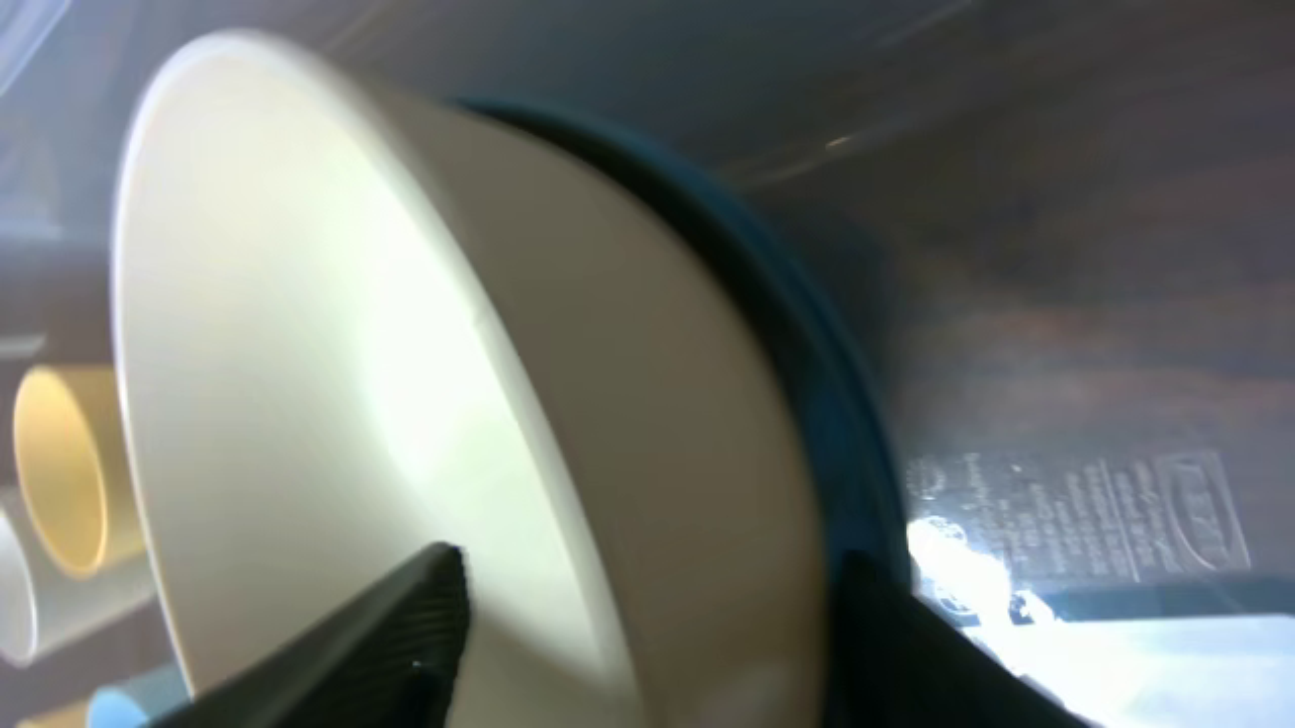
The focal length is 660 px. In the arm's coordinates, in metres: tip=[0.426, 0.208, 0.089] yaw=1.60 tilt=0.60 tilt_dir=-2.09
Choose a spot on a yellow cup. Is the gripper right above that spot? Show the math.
Yellow cup: at (69, 443)
Spot straight below the gripper: (822, 452)
Error right in the picture ≈ -0.273 m
Error up in the picture ≈ -0.019 m
Picture right, in the arm's axes = (cos(yaw), sin(yaw)) = (cos(1.60), sin(1.60)) = (-0.029, 1.000)
Picture up, in the arm's axes = (-sin(yaw), cos(yaw)) = (-1.000, -0.029)
Move = error right × picture right + error up × picture up = -0.273 × (-0.029, 1.000) + (-0.019) × (-1.000, -0.029) = (0.027, -0.272) m
Target = tip + move = (0.426, 0.208) + (0.027, -0.272) = (0.453, -0.064) m
Distance to move = √(0.027² + (-0.272)²) = 0.273 m
Lined up (within 0.02 m)? 0.273 ≥ 0.02, so no
